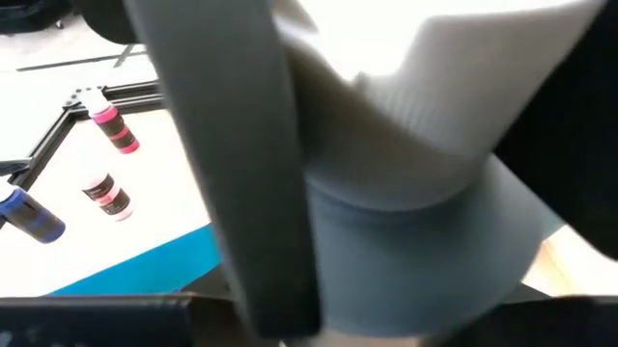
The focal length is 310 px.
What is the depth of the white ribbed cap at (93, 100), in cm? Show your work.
Physical span ≈ 3.5 cm
Edge pixels: (86, 90), (101, 110)
Span in pixels = sqrt((101 - 86)^2 + (110 - 90)^2) = 25 px
Depth = focal length * physical span / span in pixels = 310 * 3.5 / 25 = 43.4 cm
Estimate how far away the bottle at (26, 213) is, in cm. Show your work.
Physical span ≈ 3.6 cm
Edge pixels: (17, 228), (35, 200)
Span in pixels = sqrt((35 - 17)^2 + (228 - 200)^2) = 33 px
Depth = focal length * physical span / span in pixels = 310 * 3.6 / 33 = 33.8 cm
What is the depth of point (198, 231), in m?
0.293
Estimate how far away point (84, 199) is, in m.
0.429
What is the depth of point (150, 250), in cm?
28.1
